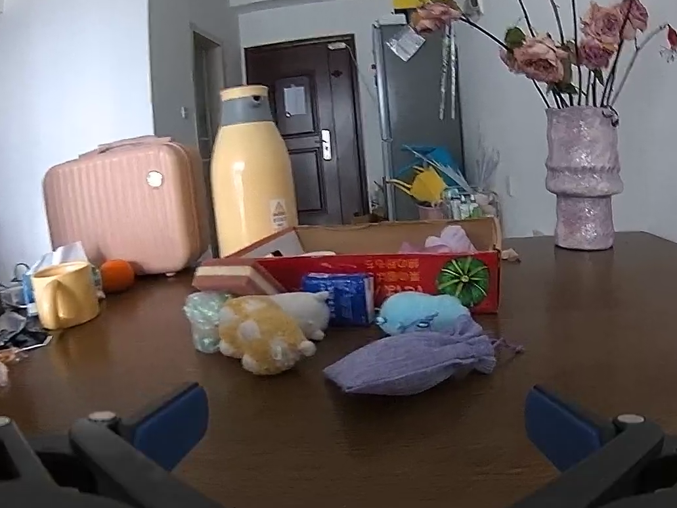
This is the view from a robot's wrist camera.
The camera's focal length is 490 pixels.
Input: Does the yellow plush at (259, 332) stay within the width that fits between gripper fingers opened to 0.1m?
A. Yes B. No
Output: A. Yes
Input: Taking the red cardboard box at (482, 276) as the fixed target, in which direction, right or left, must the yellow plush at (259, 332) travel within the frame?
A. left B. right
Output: B. right
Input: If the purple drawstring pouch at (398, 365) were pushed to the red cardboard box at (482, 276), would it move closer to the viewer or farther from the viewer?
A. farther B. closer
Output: A. farther
